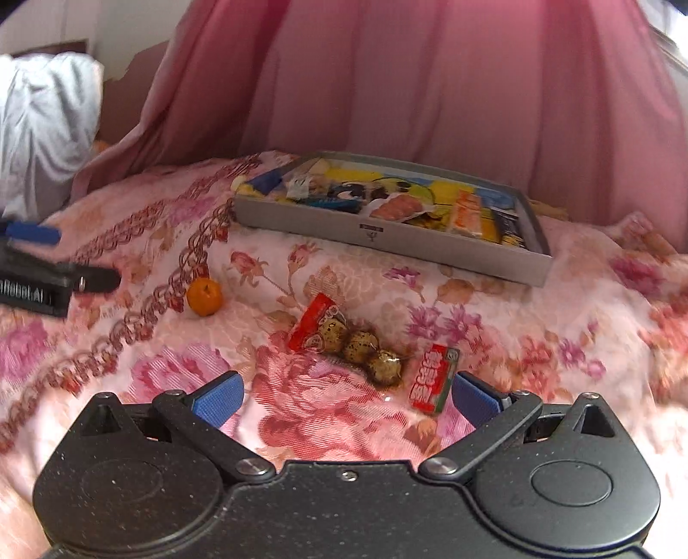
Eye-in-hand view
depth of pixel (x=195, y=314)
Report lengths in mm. 305 mm
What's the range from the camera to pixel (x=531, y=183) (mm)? 542 mm
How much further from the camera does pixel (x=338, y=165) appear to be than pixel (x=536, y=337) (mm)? 270 mm
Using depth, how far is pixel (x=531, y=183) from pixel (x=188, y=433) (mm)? 681 mm
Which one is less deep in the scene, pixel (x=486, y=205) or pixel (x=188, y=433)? pixel (x=188, y=433)
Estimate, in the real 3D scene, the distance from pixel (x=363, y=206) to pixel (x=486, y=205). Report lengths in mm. 220 mm
